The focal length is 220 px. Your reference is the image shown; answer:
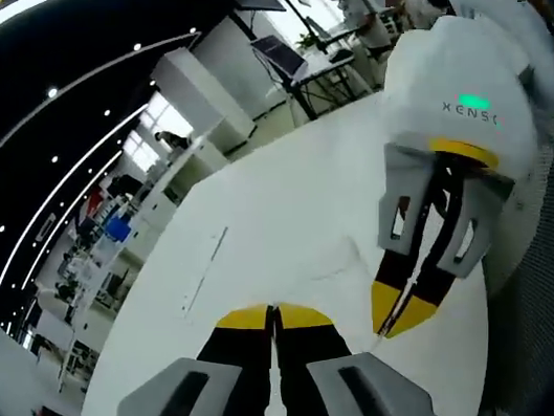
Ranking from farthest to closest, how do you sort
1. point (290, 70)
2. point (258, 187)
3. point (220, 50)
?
point (220, 50)
point (290, 70)
point (258, 187)

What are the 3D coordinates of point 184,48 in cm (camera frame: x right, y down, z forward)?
(-212.4, -372.1, 387.7)

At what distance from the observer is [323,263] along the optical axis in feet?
1.145

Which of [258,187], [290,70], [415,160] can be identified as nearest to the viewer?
[415,160]

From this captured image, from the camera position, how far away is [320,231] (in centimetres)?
40.3

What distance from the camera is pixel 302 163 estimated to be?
0.618 m

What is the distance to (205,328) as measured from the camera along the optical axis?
40.0cm

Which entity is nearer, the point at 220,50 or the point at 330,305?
the point at 330,305

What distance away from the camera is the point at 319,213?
17.17 inches

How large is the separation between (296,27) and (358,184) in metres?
4.651

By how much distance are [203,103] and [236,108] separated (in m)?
0.769

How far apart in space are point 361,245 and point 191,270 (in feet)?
1.609

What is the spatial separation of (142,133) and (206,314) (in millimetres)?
6958

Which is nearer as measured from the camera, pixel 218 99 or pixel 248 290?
pixel 248 290

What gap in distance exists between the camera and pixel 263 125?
4664 millimetres

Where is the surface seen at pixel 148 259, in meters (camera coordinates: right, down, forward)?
(-0.636, 0.259, 0.950)

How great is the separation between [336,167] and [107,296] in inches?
169.81

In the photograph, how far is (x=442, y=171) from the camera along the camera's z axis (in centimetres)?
9.9

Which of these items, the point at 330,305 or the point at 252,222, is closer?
the point at 330,305

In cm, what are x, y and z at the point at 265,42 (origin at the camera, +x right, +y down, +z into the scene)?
(-4.4, -73.0, 78.3)

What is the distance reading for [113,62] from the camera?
86.16 inches

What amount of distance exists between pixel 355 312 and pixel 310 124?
0.700 meters

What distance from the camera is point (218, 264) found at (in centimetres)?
53.6
